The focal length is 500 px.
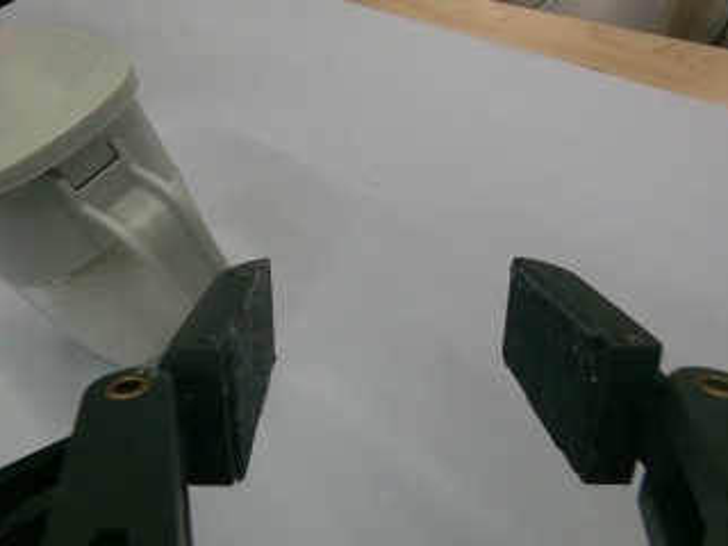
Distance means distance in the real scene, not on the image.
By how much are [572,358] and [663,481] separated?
20mm

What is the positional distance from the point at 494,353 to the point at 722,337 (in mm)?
85

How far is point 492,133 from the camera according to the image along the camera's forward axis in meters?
0.28

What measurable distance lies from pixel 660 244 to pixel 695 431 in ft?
0.62

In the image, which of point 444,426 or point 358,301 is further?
point 358,301

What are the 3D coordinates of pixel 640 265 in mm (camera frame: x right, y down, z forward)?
(120, -3, 216)

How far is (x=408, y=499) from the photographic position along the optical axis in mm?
170

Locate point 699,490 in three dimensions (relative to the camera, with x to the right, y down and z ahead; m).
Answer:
(0.038, 0.025, 0.057)

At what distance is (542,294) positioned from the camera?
0.09 m

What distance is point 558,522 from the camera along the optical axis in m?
0.16

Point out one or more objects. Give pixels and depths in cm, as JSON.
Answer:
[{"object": "container", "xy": [17, 171], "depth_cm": 12.9}]

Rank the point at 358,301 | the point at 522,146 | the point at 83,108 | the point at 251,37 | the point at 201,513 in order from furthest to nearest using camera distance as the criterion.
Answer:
the point at 251,37 → the point at 522,146 → the point at 358,301 → the point at 201,513 → the point at 83,108

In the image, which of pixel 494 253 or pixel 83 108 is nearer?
pixel 83 108

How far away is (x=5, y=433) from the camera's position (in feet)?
0.67

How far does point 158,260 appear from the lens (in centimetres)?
15.2

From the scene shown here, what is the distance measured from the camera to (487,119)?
0.29 m

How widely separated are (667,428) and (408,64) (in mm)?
317

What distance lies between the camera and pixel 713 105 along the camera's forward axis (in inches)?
10.79
